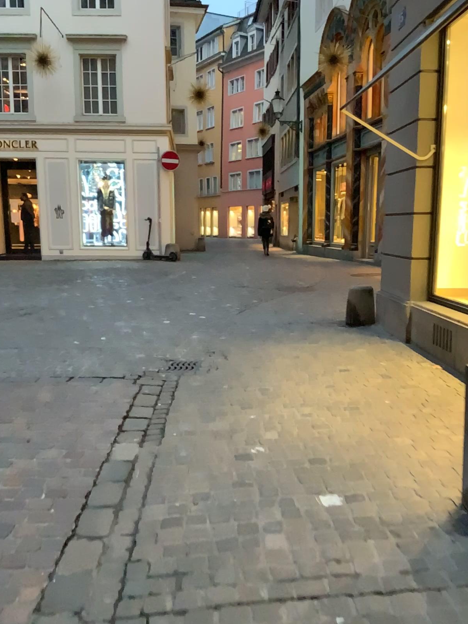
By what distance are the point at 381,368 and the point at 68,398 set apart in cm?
229

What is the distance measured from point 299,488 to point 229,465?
0.43 meters

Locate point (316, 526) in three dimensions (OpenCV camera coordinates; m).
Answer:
(0.32, 0.84, 2.41)

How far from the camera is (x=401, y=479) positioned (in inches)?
110

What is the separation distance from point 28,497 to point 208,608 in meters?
1.13

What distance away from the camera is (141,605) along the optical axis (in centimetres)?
199

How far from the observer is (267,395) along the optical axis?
4.15 metres

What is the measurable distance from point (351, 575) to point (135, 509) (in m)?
0.98

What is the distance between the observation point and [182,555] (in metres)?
2.26

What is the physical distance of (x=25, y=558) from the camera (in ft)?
7.41

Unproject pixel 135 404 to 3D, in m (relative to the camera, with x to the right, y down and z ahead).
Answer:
(-0.64, 0.60, 4.04)

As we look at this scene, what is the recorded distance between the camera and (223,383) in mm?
4453

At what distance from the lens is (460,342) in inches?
187

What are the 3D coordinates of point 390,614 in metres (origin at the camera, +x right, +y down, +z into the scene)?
(0.47, 0.92, 1.88)

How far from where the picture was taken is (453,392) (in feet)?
13.5

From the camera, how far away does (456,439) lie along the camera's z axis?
3277mm
